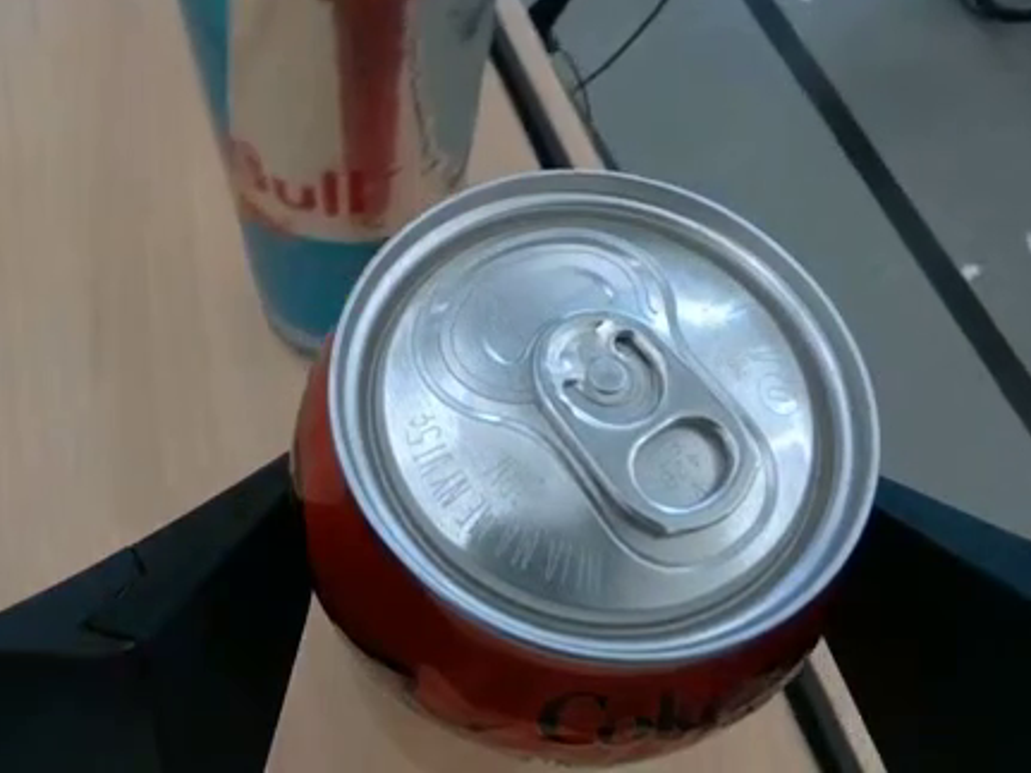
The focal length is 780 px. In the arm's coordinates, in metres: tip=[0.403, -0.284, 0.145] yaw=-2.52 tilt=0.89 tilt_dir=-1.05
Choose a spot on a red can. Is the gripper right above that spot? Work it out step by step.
Red can: pixel (596, 463)
Going straight down, the gripper lands at: (565, 478)
Gap right in the picture ≈ -0.005 m, ignoring height (the point only appears right of the landing spot because of the viewpoint)
Gap up in the picture ≈ -0.012 m
Picture right, in the arm's axes = (cos(yaw), sin(yaw)) = (cos(-2.52), sin(-2.52)) = (-0.813, -0.582)
Picture up, in the arm's axes = (-sin(yaw), cos(yaw)) = (0.582, -0.813)
Move = gap right * picture right + gap up * picture up = -0.005 * (-0.813, -0.582) + (-0.012) * (0.582, -0.813) = (-0.003, 0.013) m
New position = tip + move = (0.403, -0.284) + (-0.003, 0.013) = (0.400, -0.271) m
Distance to move = sqrt((-0.003)^2 + 0.013^2) = 0.013 m
Lined up (within 0.02 m)? 0.013 < 0.02, so yes
